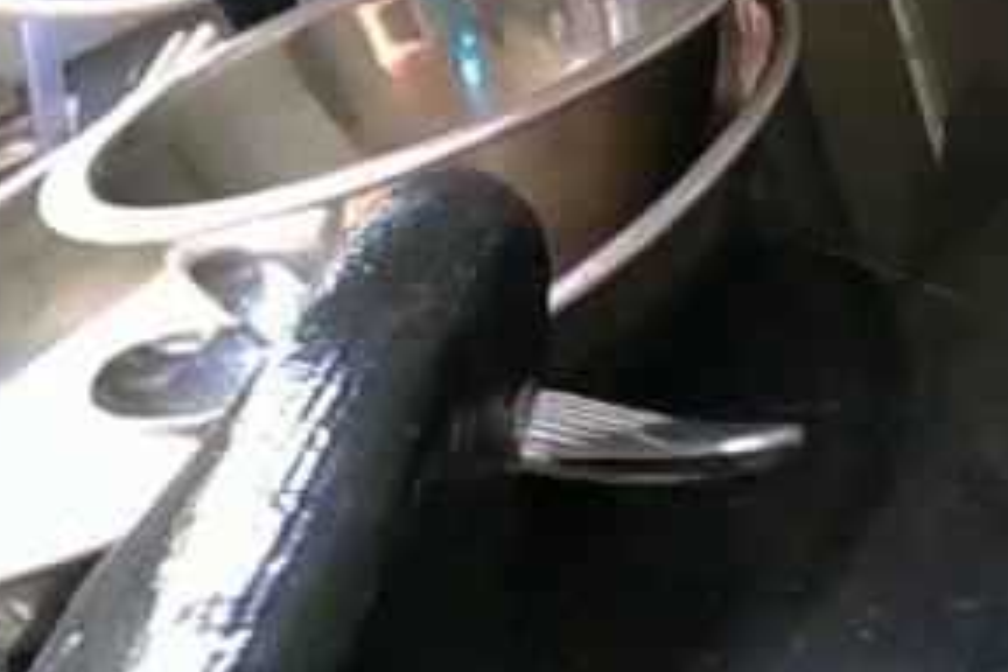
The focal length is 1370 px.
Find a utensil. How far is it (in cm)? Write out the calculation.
Position in the image: (596, 103)
Opposite edges: (134, 244), (715, 39)
Apparent size = sqrt((715 - 134)^2 + (244 - 39)^2) = 616 px
Actual size ≈ 8.4 cm
Depth = focal length * actual size / apparent size = 1370 * 8.4 / 616 = 18.7 cm
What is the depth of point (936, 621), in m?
0.14
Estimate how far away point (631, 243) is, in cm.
15.8
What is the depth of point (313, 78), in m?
0.27
